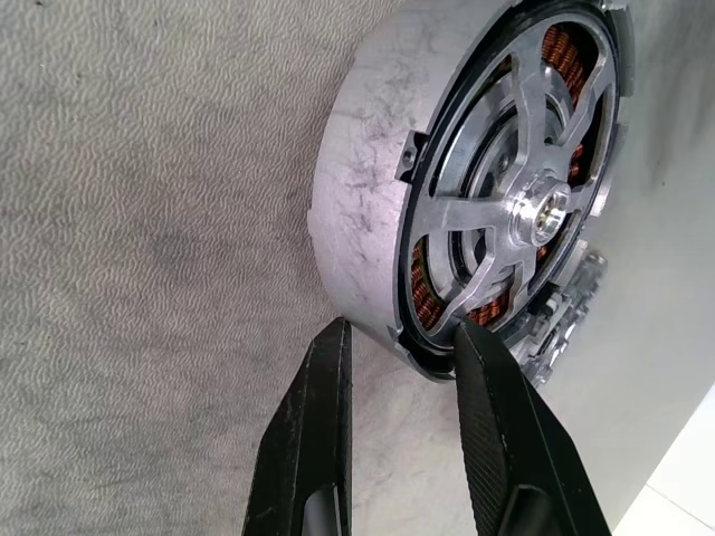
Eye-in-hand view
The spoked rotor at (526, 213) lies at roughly 103 millimetres from the camera.
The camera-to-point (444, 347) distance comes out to 110 millimetres.
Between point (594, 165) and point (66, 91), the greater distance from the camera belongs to point (594, 165).
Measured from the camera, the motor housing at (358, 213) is 76 millimetres away.
